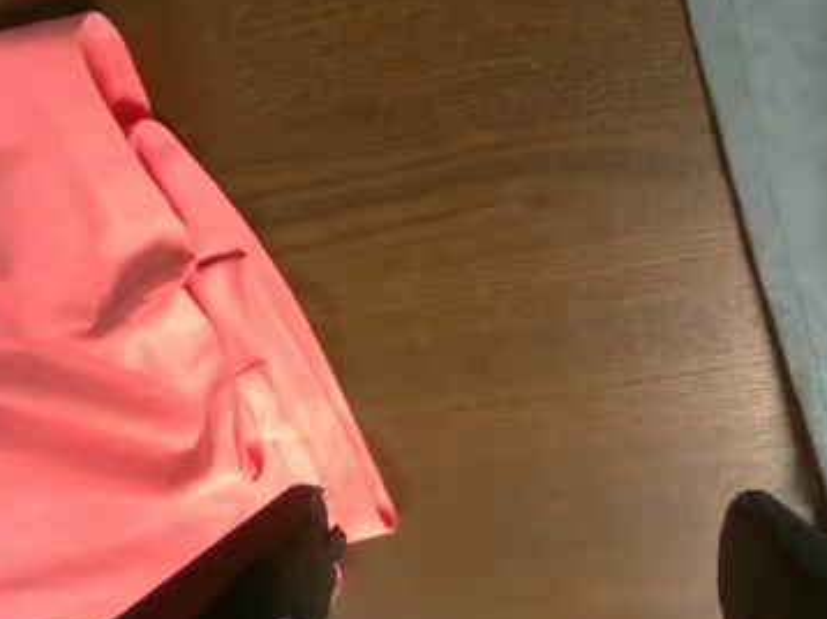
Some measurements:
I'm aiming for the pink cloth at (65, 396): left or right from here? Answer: Left
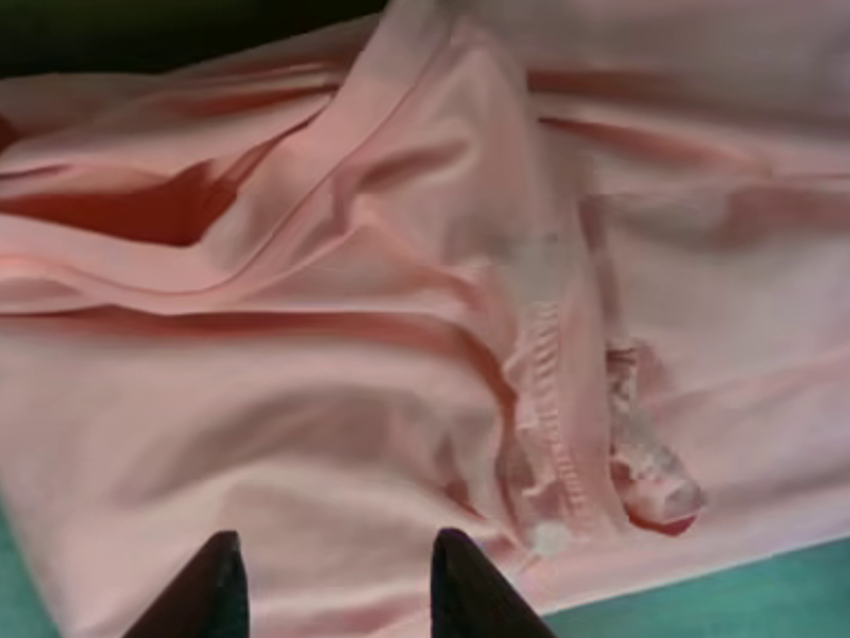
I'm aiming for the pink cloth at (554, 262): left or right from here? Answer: Right
